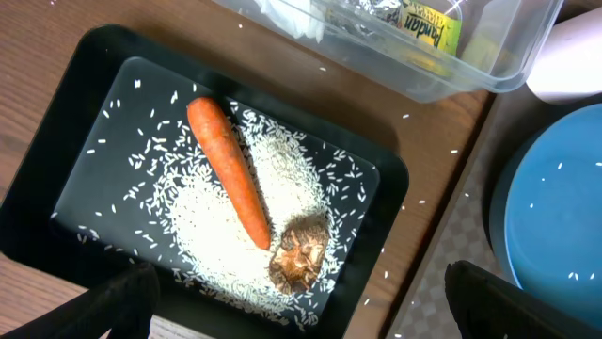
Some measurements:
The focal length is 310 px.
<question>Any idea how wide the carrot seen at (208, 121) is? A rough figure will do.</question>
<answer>1 in</answer>
